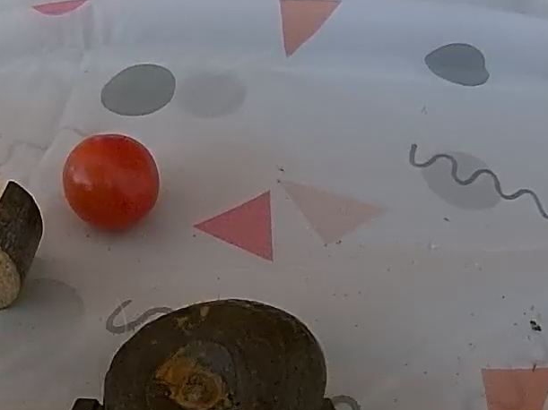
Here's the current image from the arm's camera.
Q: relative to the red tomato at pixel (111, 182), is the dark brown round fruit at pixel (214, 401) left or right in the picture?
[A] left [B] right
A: B
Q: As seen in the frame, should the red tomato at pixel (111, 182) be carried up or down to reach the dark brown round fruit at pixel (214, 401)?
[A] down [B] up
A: A
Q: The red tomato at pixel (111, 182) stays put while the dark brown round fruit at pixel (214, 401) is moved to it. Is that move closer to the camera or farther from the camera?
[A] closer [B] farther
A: B
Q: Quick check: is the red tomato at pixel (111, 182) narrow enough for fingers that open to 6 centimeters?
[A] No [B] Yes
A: B
